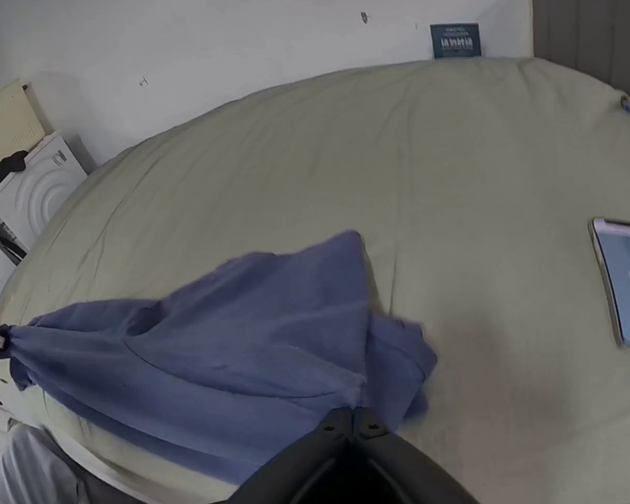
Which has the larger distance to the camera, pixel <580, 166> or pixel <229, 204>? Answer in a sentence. Pixel <229, 204> is deeper.
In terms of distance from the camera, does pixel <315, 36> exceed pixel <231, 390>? Yes.
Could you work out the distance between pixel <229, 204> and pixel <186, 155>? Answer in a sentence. It's about 380 mm.
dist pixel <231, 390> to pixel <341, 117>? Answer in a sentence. My estimate is 509 mm.
